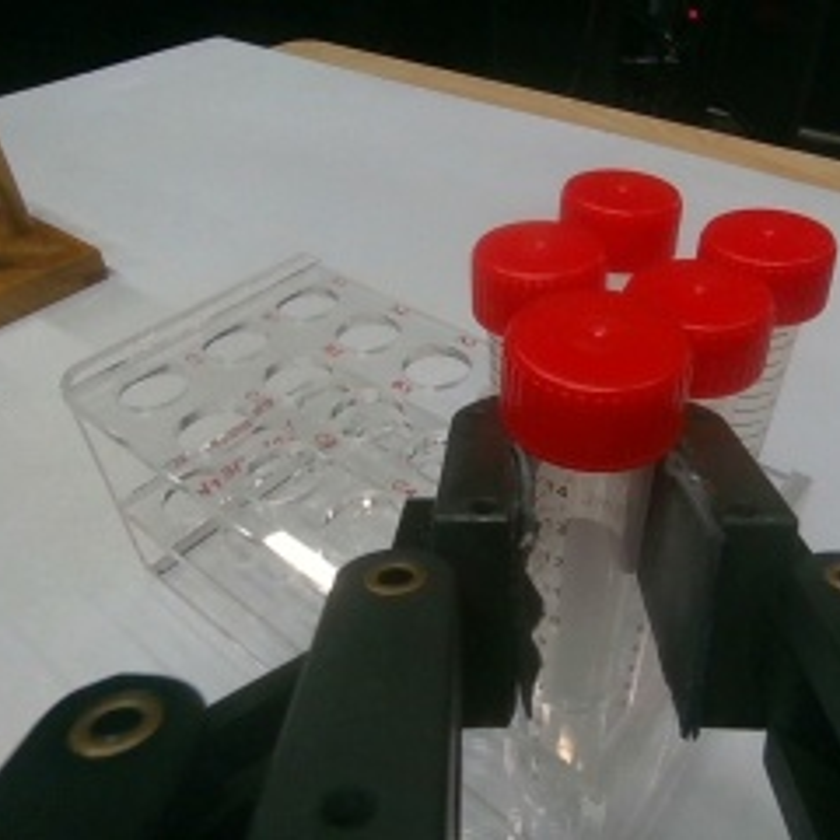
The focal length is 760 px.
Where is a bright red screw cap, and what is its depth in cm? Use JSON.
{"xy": [722, 306], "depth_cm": 8.5}
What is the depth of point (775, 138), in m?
1.72
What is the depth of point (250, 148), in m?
0.47
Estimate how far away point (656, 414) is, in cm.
7.3
